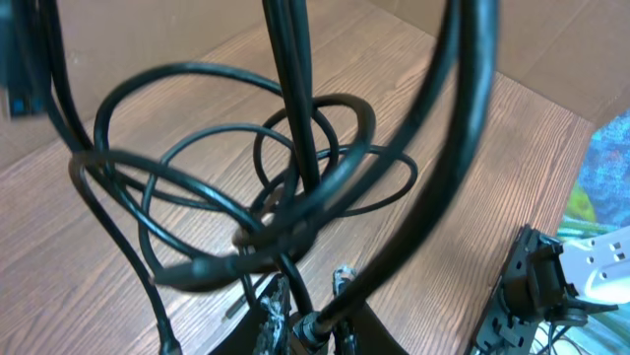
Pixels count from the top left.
Input: Along the viewing direction, how far away is the spot at column 38, row 279?
Output: 44.8 centimetres
Input: Compute the norm of the vector from the spot at column 427, row 288 to the spot at column 492, row 105.
Output: 49.2 centimetres
Input: Could you estimate how far the spot at column 206, row 244 is from the camera?
Output: 50.3 centimetres
Input: i need the depth for the spot at column 427, row 288
Output: 50.8 centimetres
Input: Check which of the spot at column 203, row 243 and the spot at column 221, row 42 is farther from the camera.
Output: The spot at column 221, row 42
